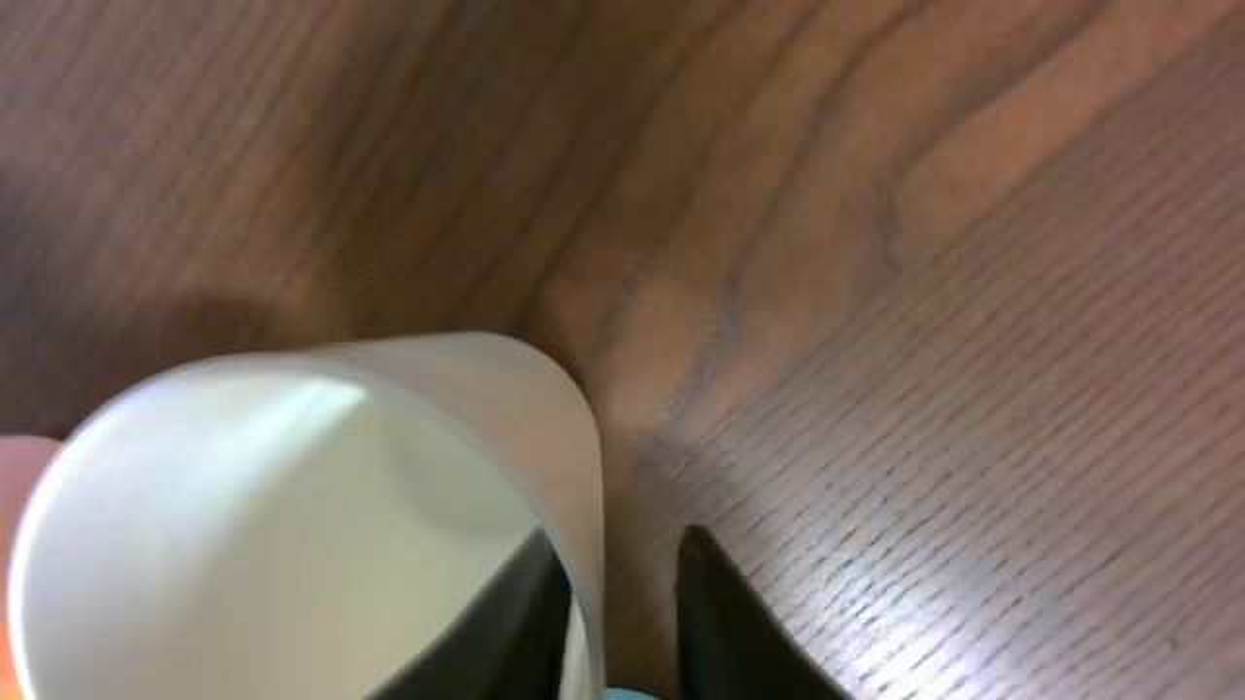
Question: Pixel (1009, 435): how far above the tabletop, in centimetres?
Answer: around 0.0 cm

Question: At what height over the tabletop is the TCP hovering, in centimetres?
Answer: around 6.2 cm

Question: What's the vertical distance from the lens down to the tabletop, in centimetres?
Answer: around 14.9 cm

